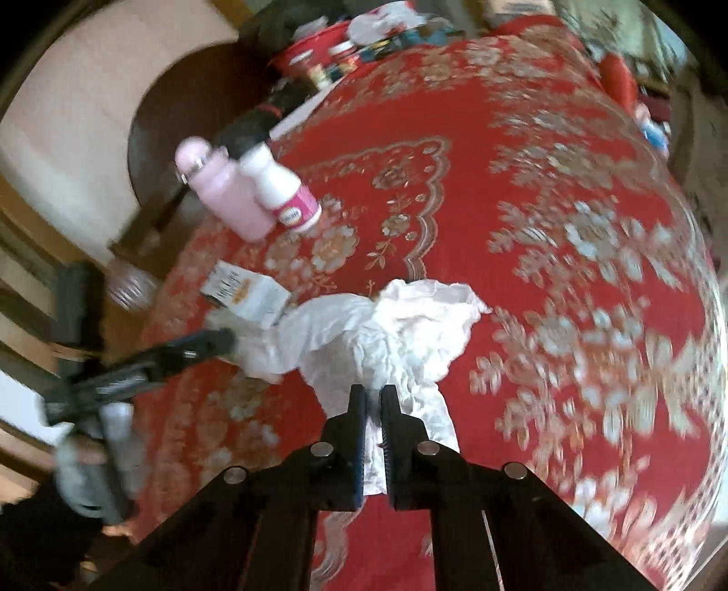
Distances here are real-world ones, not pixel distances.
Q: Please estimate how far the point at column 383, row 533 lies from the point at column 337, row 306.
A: 5.6 inches
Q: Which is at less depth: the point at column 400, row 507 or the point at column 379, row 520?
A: the point at column 400, row 507
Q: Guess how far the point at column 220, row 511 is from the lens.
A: 2.0 inches
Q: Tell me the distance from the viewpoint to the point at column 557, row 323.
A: 5.7 inches
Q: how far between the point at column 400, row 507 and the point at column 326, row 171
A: 16.0 inches
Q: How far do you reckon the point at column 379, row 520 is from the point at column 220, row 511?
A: 4.8 inches
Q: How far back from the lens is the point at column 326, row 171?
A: 14.2 inches
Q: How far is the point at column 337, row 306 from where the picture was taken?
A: 6.5 inches
